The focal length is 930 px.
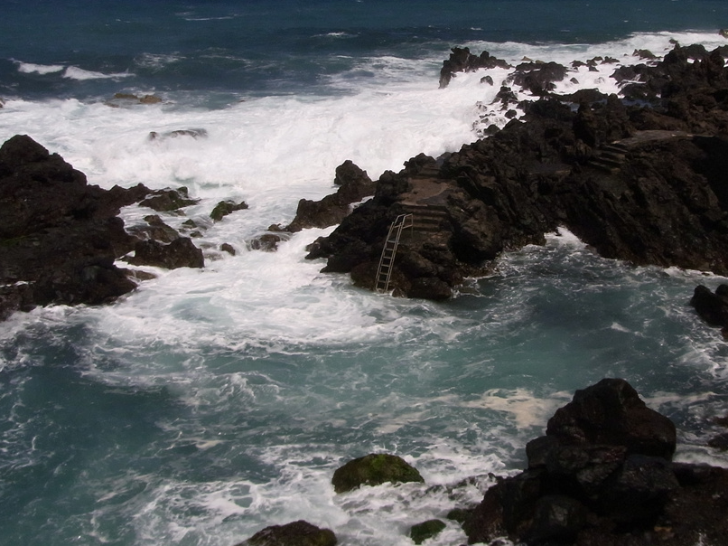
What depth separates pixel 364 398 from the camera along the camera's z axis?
1942 cm

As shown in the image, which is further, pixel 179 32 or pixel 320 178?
pixel 179 32

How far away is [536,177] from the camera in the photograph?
96.4 ft

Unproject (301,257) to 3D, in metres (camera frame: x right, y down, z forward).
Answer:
(-1.76, -0.47, 27.22)

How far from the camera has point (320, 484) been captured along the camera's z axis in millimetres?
16496

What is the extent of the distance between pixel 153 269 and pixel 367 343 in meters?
7.69

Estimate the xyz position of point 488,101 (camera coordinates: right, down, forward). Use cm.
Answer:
(570, -788, 4233)

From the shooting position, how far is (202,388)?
2032 cm

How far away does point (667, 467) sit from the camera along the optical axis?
14.6 meters

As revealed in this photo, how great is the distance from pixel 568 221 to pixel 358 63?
30.9 metres

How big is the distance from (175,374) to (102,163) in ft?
50.7

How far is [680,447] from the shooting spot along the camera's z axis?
1668 cm

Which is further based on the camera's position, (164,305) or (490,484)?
(164,305)

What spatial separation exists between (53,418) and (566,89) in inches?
1284

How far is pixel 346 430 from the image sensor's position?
18213 mm

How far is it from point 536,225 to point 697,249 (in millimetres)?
4949

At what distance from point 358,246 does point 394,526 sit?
467 inches

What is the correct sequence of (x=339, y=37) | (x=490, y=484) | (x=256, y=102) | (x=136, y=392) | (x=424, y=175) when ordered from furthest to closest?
(x=339, y=37) > (x=256, y=102) > (x=424, y=175) > (x=136, y=392) > (x=490, y=484)

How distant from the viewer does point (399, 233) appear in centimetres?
2549

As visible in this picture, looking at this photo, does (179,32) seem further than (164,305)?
Yes

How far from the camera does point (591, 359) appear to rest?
20407 mm

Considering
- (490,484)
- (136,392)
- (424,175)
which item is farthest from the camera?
(424,175)

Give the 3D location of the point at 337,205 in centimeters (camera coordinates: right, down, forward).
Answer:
(-83, -215, 2996)
